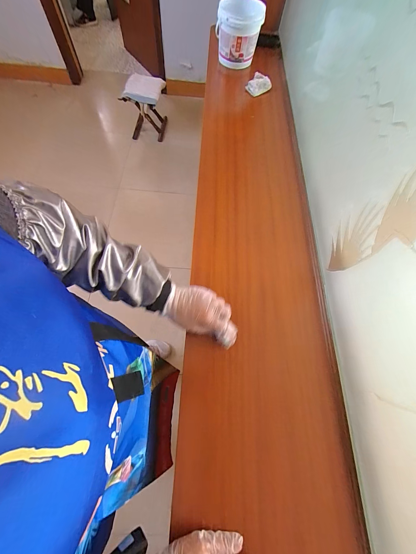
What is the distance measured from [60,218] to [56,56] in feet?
8.312

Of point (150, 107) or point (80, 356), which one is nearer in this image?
point (80, 356)

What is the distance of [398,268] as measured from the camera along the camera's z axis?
0.360 metres

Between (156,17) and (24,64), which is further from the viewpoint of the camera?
(24,64)

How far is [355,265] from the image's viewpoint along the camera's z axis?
44.3 centimetres

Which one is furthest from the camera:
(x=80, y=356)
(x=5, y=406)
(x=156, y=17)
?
(x=156, y=17)

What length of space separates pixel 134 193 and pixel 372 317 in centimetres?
168.5

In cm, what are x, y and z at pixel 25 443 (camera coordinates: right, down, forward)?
(-11.6, 10.5, 14.9)

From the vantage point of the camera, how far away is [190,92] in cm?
207.5

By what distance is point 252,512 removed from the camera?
0.452m

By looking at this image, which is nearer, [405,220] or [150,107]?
[405,220]

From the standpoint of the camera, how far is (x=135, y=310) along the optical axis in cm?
126.5

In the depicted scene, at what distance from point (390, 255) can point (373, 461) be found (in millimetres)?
355

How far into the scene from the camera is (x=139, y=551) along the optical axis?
34.1cm

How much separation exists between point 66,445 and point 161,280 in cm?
26.3

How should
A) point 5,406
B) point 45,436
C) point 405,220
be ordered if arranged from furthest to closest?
point 405,220, point 45,436, point 5,406

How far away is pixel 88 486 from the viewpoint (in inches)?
7.44

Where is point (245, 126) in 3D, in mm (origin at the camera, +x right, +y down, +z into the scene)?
(135, -555, 847)

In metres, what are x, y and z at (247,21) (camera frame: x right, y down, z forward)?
(0.144, -0.940, 0.838)

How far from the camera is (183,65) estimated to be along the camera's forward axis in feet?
6.355

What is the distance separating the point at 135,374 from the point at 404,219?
1.474 ft

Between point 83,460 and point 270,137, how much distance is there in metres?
0.866

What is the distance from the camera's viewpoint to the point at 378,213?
396mm
